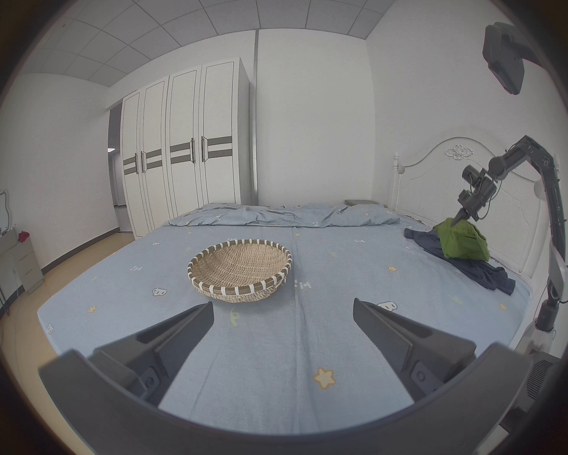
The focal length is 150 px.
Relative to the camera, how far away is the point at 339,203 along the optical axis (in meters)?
1.919

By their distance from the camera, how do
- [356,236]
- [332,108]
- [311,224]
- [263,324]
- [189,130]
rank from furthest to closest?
[332,108], [189,130], [311,224], [356,236], [263,324]

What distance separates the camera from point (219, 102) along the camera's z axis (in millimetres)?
1106

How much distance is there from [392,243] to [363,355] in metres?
0.600

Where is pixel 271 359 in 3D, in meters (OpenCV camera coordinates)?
(-0.021, 0.225, 0.213)

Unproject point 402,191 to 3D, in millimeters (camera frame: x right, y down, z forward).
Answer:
(1120, -340, 1207)

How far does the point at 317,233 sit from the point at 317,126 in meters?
1.547

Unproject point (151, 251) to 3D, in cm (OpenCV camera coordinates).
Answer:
(-61.1, 11.2, 57.0)

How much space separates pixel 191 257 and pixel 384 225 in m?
1.102

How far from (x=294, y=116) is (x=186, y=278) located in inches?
77.11

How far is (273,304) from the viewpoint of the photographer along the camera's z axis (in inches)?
13.42

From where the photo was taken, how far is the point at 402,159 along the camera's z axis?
117.6 centimetres

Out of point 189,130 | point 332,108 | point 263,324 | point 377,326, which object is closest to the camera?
point 377,326

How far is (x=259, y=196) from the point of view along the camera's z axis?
6.301 ft

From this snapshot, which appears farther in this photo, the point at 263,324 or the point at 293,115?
the point at 293,115

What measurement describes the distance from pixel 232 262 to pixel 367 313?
0.479 m

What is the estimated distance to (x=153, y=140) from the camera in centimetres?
117.9

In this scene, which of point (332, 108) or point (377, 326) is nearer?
point (377, 326)

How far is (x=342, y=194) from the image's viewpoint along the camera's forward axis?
1.903 m

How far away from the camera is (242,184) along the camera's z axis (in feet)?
4.775

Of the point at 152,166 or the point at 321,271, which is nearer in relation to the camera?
the point at 321,271

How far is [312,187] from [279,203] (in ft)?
1.520

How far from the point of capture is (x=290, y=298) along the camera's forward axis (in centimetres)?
36.1
